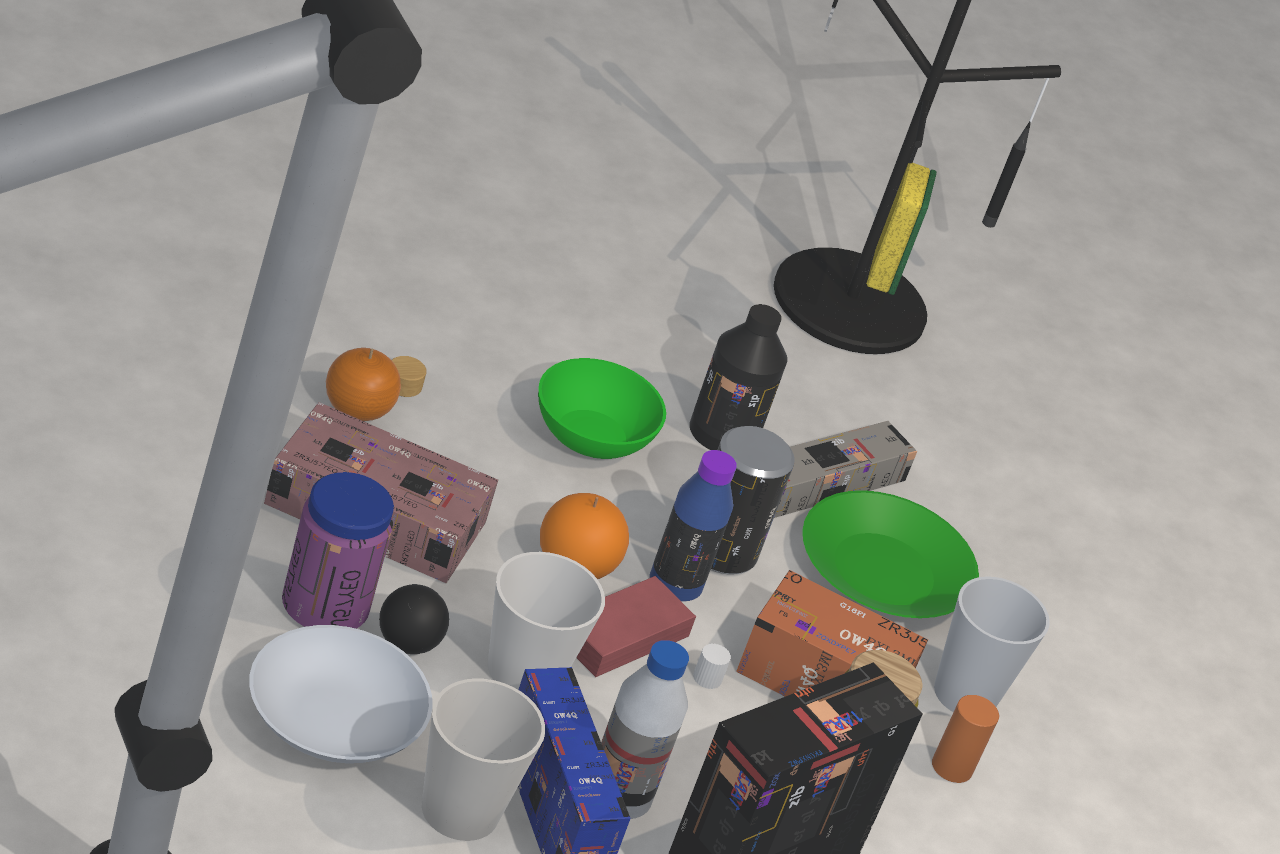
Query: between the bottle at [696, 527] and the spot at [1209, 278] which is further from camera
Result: spot at [1209, 278]
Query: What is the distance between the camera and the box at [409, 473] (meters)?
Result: 2.45
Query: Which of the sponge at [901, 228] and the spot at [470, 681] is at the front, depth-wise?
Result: spot at [470, 681]
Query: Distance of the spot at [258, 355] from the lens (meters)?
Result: 1.77
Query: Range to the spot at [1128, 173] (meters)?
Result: 3.23
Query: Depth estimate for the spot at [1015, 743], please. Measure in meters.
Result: 2.47
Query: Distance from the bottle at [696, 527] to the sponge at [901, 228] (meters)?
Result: 0.36
